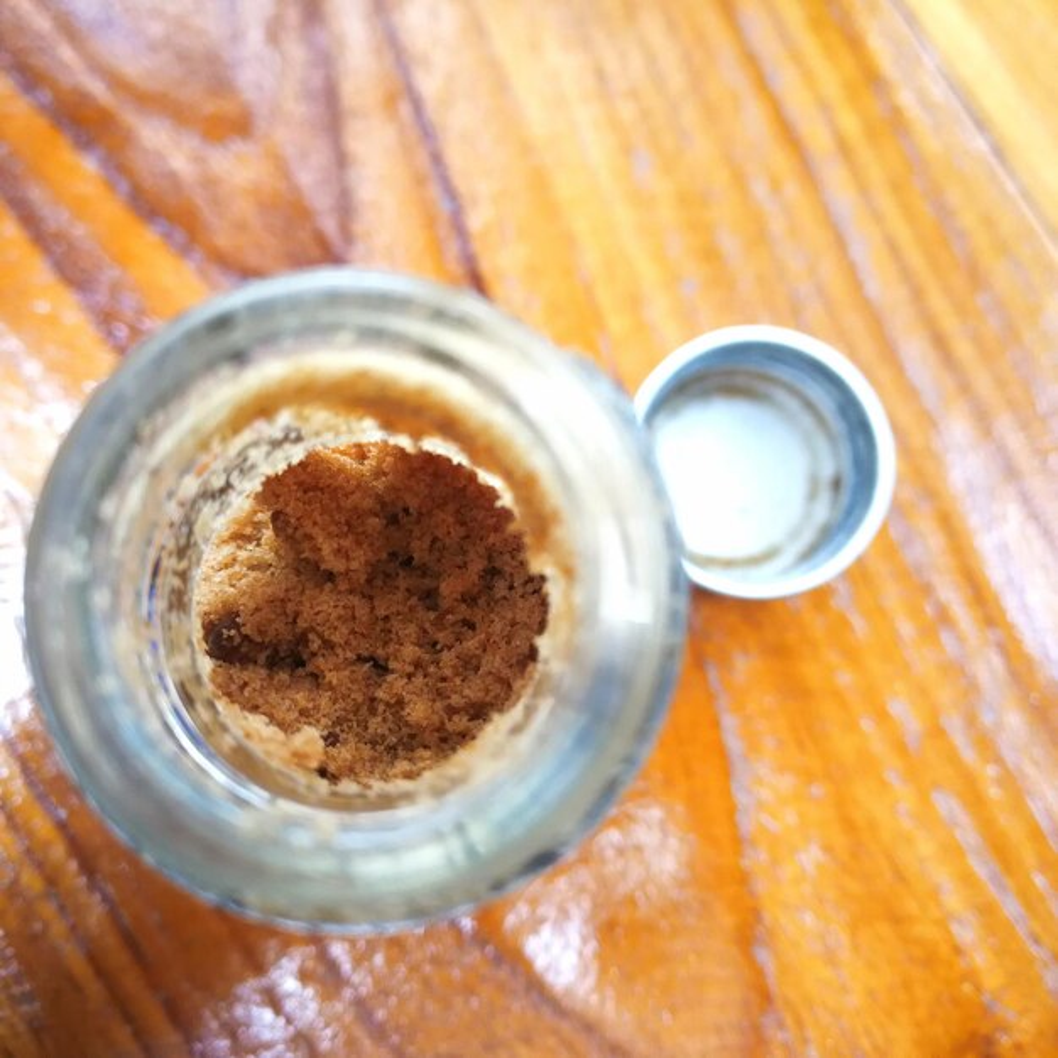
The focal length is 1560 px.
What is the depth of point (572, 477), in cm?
16.6
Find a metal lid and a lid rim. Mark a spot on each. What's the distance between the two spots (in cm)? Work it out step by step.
Metal lid: pixel (768, 457), depth ≈ 22.4 cm
Lid rim: pixel (849, 391), depth ≈ 20.9 cm
Offset across the image ≈ 1.2 cm
Depth offset = 22.4 - 20.9 = 1.5 cm
Straight-line distance = √(offset across the image² + depth offset²) = √(1.2² + 1.5²) = 1.9 cm
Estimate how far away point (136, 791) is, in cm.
15.9
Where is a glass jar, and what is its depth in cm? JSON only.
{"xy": [168, 518], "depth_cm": 17.1}
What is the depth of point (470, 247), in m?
0.211
